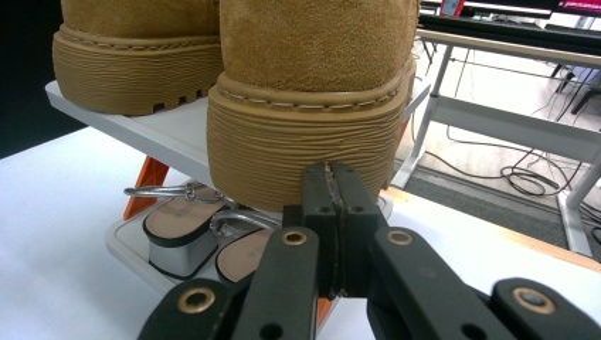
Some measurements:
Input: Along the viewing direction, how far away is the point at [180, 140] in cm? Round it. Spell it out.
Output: Eighteen centimetres
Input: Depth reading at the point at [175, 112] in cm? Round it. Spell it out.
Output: Twenty-one centimetres
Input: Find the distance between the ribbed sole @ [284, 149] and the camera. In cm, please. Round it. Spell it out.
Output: Eleven centimetres
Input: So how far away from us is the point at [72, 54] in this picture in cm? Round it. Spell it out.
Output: Eighteen centimetres
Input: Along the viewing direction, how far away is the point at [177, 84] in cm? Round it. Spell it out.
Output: Twenty-one centimetres
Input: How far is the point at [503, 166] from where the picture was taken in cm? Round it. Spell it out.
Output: One hundred seventy-nine centimetres
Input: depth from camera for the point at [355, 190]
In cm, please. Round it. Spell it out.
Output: Nine centimetres
